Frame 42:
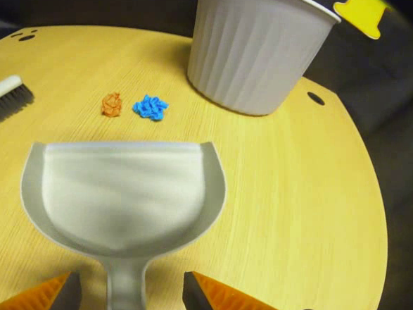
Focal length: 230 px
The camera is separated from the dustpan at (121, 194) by 210mm.
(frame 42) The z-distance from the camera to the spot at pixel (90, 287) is 146mm.
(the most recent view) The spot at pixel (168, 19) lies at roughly 522mm from the camera.
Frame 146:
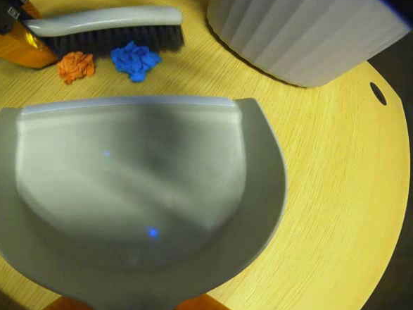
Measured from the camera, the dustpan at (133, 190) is 152mm away.
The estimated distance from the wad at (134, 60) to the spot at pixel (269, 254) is 248mm.
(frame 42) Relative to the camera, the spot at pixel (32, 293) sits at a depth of 72mm.
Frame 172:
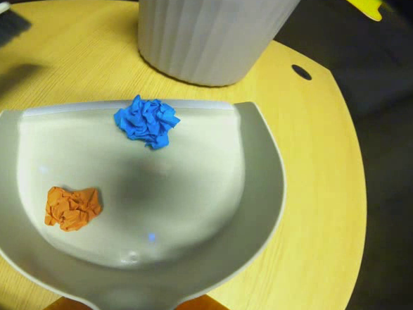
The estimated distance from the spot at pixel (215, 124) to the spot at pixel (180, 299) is 150mm.
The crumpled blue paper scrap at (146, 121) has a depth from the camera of 170mm.
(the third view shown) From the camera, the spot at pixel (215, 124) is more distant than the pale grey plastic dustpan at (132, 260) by 64mm.
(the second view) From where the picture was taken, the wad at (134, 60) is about 200mm away.
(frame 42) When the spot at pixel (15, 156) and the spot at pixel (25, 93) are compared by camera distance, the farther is the spot at pixel (25, 93).
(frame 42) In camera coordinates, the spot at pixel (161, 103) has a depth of 307mm.
